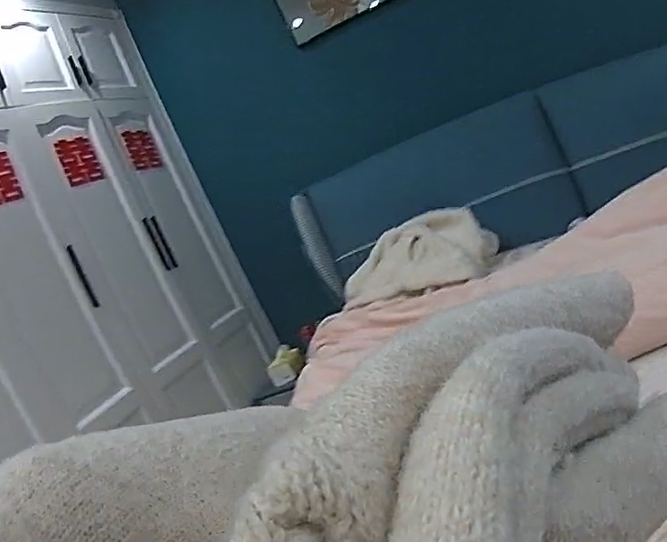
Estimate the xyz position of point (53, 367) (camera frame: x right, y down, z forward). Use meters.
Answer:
(-0.809, 0.247, 1.477)

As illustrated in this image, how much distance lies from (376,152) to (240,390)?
105.4cm

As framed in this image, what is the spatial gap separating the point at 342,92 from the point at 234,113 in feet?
1.565

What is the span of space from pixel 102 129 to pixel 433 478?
7.369 ft

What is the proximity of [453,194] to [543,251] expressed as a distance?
562mm

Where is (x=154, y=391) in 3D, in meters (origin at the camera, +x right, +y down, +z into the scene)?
(-0.598, 0.381, 1.785)

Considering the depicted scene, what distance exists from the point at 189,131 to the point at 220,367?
3.418 feet

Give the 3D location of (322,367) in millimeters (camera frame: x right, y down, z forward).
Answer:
(-28, 237, 1389)

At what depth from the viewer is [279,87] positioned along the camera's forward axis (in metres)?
2.215

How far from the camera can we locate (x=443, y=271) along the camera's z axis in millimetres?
1579

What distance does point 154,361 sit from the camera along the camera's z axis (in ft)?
6.041

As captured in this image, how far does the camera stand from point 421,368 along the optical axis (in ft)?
0.370

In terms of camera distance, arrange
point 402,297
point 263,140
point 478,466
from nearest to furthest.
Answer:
point 478,466 → point 402,297 → point 263,140

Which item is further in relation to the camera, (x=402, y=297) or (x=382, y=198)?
(x=382, y=198)

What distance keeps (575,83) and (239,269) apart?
5.046ft

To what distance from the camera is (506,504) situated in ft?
0.271

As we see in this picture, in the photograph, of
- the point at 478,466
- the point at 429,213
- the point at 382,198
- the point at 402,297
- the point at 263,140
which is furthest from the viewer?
the point at 263,140

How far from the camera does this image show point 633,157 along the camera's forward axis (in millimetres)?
1667

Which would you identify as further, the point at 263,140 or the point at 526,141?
the point at 263,140

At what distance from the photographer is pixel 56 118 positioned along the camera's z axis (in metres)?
1.843

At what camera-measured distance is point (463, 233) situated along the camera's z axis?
1.682 metres

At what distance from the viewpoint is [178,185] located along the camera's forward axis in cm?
234.6

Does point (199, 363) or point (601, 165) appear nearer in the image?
point (601, 165)
